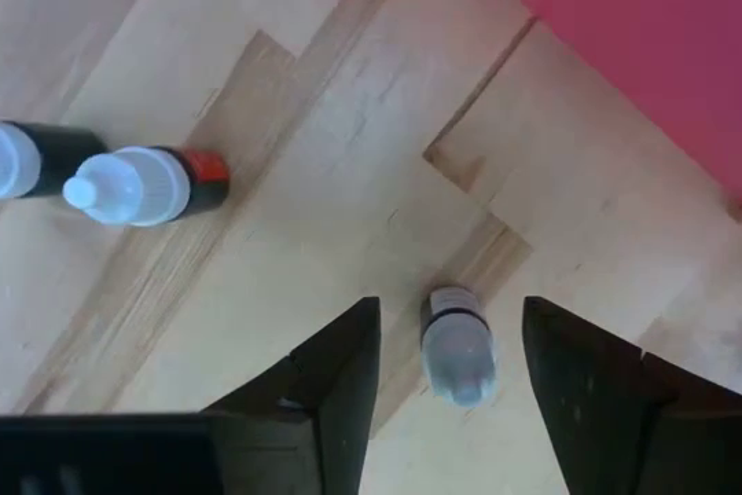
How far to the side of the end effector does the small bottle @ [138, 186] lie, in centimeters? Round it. 7cm to the left.
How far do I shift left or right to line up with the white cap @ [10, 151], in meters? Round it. 0.10m to the left to line up with the white cap @ [10, 151].
